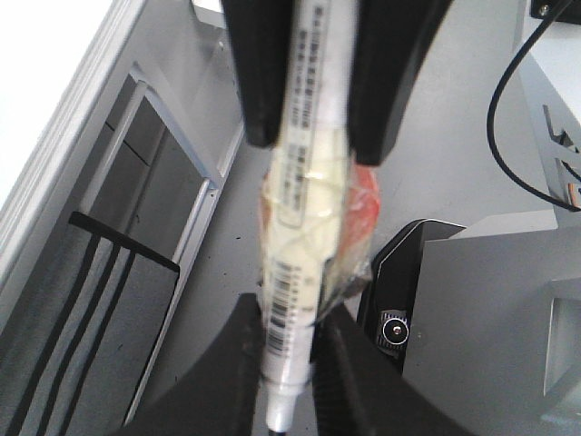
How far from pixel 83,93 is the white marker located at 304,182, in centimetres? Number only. 25.7
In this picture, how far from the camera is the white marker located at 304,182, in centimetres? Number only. 8.6
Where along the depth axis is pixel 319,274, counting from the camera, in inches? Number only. 3.7
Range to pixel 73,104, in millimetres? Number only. 288
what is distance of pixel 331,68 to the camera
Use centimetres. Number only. 7.8
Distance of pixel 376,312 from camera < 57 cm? Nope.
